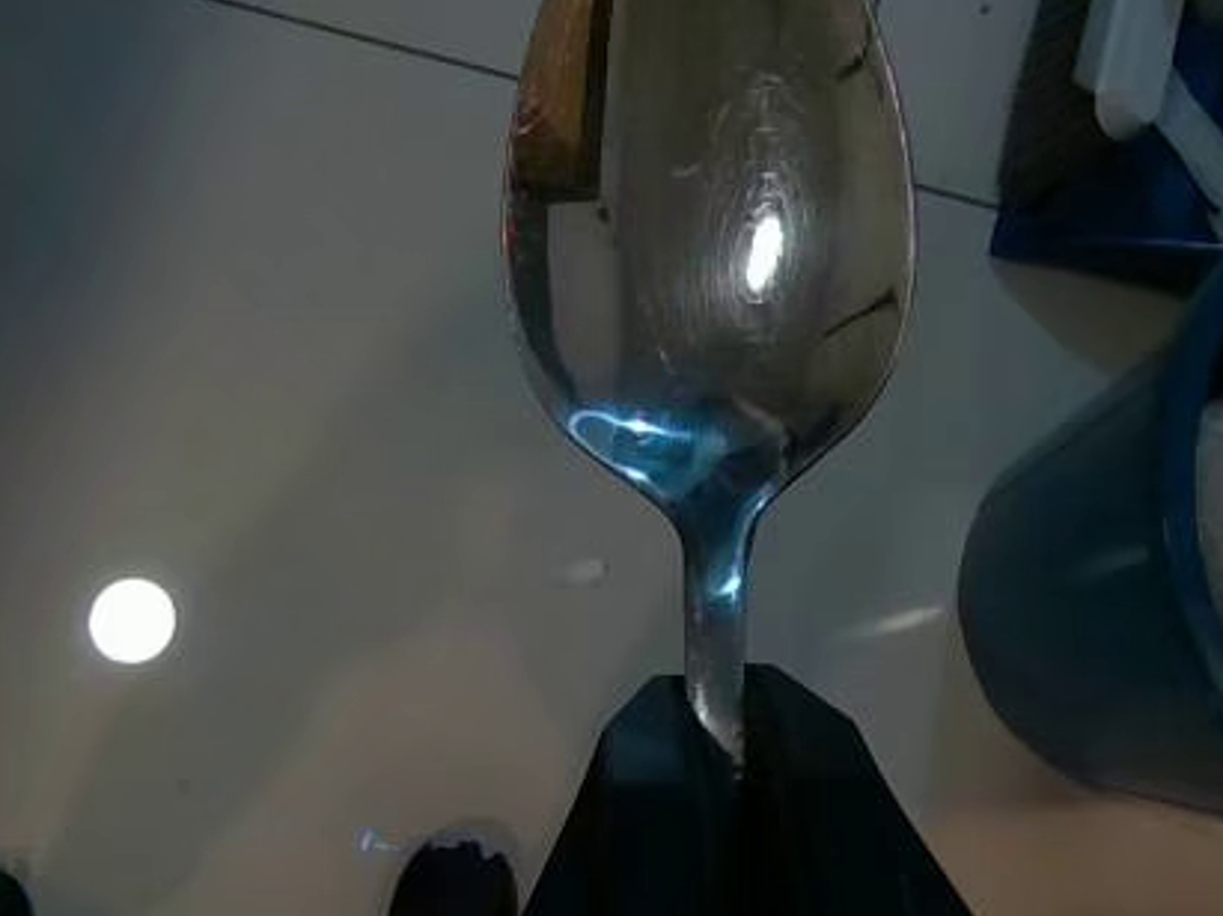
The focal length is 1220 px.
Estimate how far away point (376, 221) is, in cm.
71.2
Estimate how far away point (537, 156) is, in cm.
12.2
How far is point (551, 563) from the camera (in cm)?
68.6
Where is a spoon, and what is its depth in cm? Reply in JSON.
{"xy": [706, 206], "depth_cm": 11.4}
